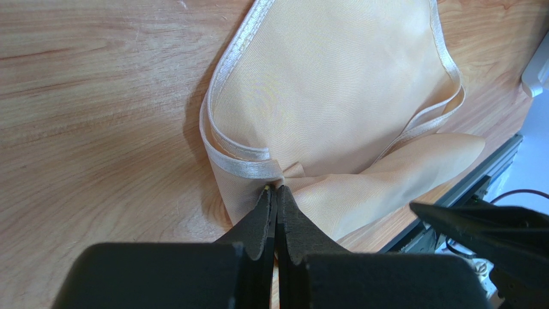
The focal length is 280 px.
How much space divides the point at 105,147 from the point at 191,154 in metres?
0.034

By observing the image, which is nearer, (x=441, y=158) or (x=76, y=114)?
(x=76, y=114)

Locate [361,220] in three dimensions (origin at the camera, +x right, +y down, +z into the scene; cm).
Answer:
(5.7, 4.3, 19.1)

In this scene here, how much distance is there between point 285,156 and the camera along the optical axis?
0.163m

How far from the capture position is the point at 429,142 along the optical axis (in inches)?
8.96

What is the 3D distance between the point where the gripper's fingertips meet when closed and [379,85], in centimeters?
11.0

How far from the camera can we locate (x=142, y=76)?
101mm

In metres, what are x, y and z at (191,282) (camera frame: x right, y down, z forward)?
(-0.010, 0.014, 0.030)

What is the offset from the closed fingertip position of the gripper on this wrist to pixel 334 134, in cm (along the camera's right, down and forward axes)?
(3.8, -3.4, 3.6)

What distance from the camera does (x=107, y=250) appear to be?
33 mm

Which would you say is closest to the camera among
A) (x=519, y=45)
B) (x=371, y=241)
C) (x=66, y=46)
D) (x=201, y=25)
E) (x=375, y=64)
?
(x=66, y=46)

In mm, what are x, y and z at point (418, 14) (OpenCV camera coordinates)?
(98, -99, 192)

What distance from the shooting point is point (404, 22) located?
18.6 cm

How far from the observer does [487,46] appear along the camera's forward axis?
0.985 feet

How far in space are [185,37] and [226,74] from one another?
0.072ft

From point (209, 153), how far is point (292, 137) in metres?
0.053

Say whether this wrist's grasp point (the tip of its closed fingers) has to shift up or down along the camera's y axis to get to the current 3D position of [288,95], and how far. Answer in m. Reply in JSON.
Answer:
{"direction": "up", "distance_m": 0.052}

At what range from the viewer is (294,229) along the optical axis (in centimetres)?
8.7

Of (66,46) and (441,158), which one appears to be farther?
(441,158)

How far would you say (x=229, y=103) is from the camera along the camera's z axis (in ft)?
0.416

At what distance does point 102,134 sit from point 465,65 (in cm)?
32.4

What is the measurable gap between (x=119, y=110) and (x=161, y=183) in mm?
36

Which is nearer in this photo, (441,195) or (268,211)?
(268,211)

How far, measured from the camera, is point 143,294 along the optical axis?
0.097 ft

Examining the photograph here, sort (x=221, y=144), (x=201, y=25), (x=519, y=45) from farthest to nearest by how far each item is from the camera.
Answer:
(x=519, y=45)
(x=221, y=144)
(x=201, y=25)

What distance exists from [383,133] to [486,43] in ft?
0.612

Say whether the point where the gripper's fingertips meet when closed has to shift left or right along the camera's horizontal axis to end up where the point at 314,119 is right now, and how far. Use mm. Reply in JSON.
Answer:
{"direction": "right", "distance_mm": 22}
